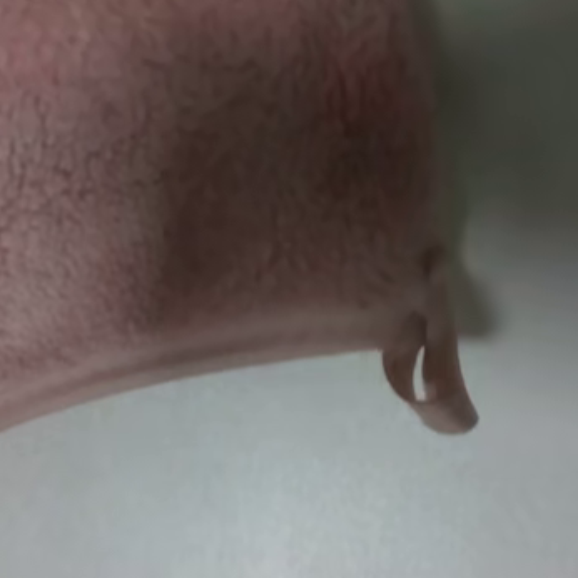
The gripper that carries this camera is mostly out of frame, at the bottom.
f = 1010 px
Operator: I need the approach-axis distance from the fingertips to the towel at (x=64, y=162). I need it in centimeters. Reply in plain English.
Robot: The axial distance from the jaws to the towel at (x=64, y=162) is 7.3 centimeters.
Operator: Looking at the wrist camera feed, what's the up/down separation between the towel at (x=64, y=162) and the gripper's pointing line? I need it in centimeters. Reply in plain English.
Robot: In the end effector frame, the vertical misalignment between the approach axis and the towel at (x=64, y=162) is 3.3 centimeters up.
Operator: How far to the left or right of where the gripper is pointing is the towel at (x=64, y=162)? I need it in centimeters. Reply in plain English.
Robot: The horizontal offset in the image from the tool tip to the towel at (x=64, y=162) is 4.1 centimeters left.
